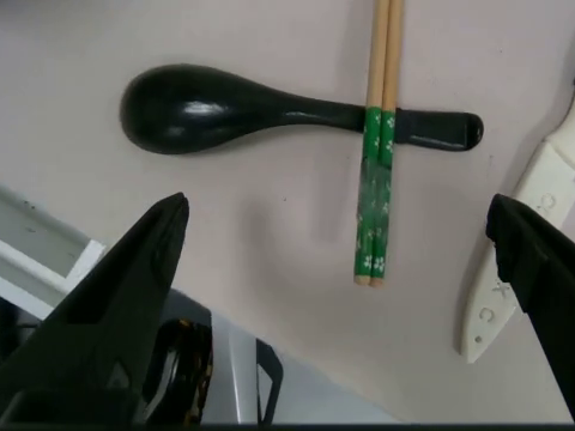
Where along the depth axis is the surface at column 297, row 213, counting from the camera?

I'd estimate 19.1 centimetres.

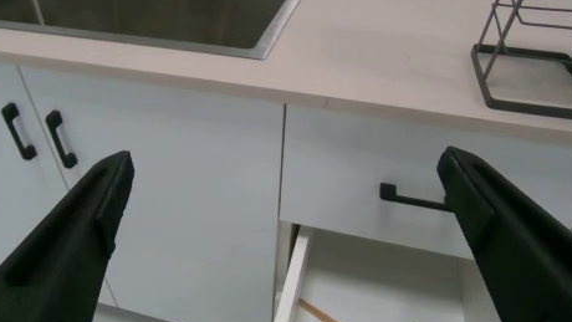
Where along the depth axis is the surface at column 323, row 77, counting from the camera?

I'd estimate 51.1 centimetres.

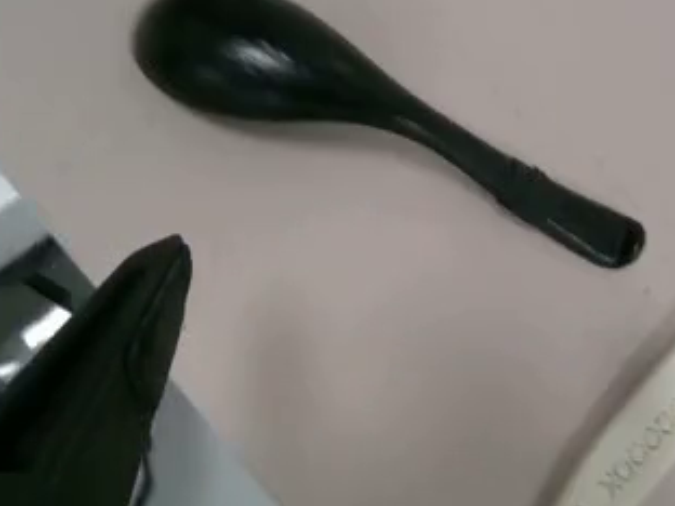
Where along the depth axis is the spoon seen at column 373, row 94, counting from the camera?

I'd estimate 19.8 centimetres.

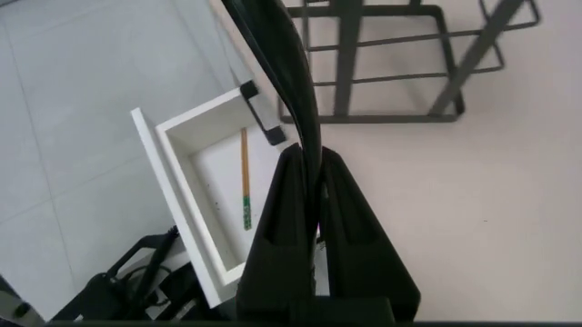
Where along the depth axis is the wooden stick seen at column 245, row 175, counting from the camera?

I'd estimate 67.6 centimetres.

